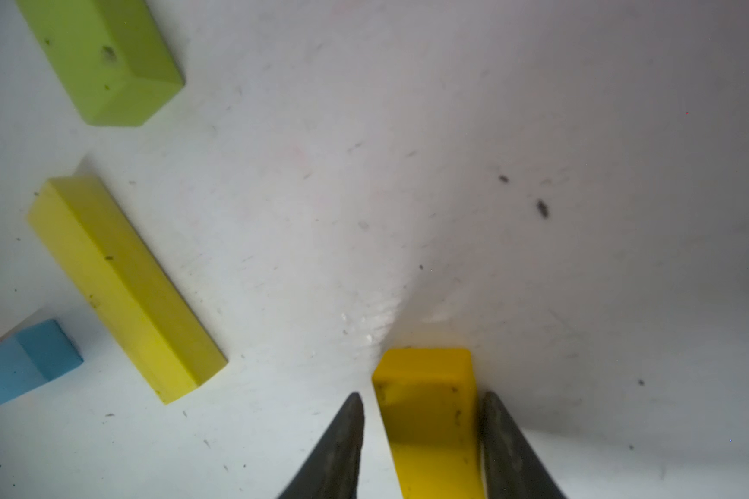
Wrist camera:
range to the short yellow block at (426, 390)	8 centimeters.
Cam-frame gripper up/down to face the short yellow block at (426, 390)	Up.
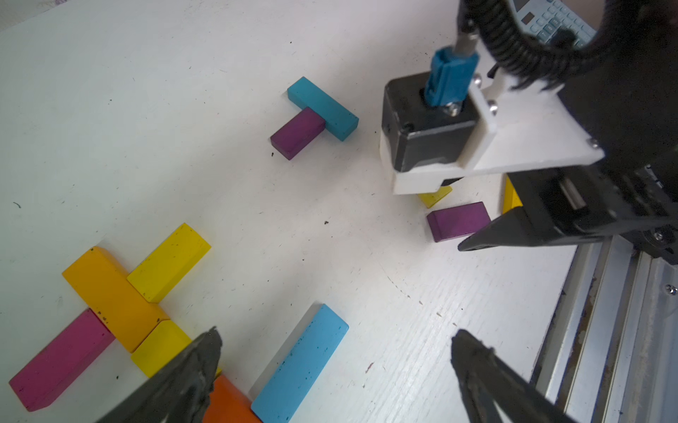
range to the short yellow block at (160, 348)	18 centimeters.
Cam-frame gripper up/down to face the short yellow block at (160, 348)	Down.
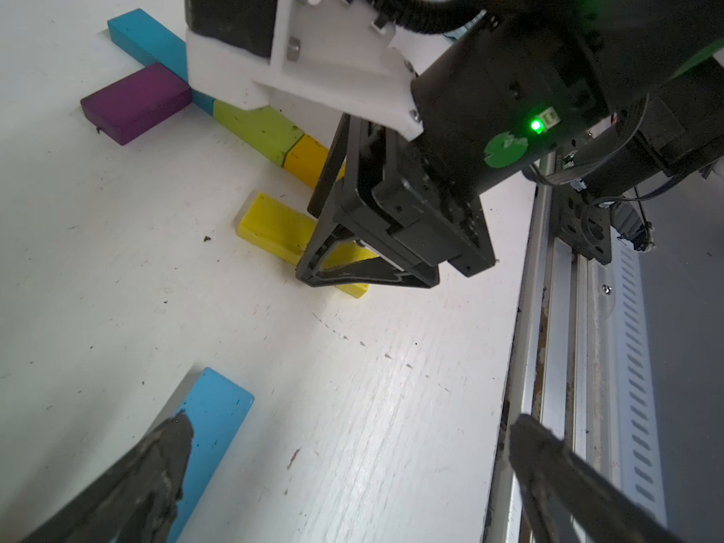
range to the lime block at (260, 131)	24 centimeters.
Cam-frame gripper up/down to face the lime block at (260, 131)	Up.
